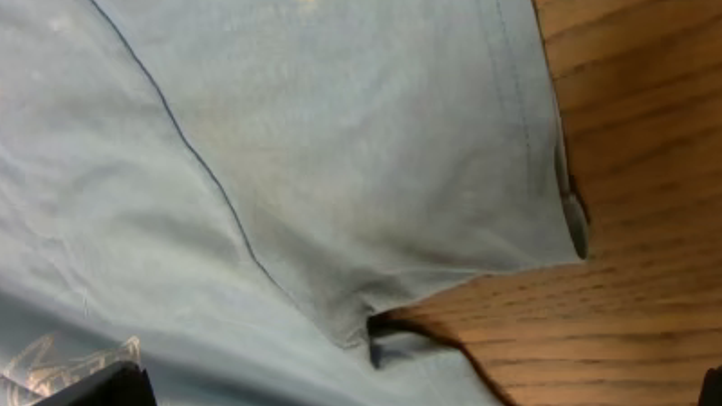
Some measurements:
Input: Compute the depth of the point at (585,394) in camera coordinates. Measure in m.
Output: About 0.194 m.
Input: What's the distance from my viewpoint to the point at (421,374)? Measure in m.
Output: About 0.214 m.
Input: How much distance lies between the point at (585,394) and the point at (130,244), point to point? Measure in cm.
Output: About 18.0 cm.
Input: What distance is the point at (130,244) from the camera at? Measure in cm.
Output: About 24.2 cm.
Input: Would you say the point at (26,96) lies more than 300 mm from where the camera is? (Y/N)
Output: N.
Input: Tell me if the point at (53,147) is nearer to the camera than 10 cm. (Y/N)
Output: N.
